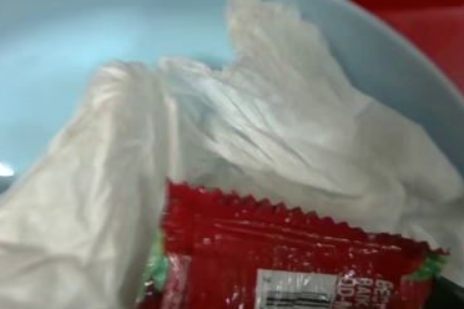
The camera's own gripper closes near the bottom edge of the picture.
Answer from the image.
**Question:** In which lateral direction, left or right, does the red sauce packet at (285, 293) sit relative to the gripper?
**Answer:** right

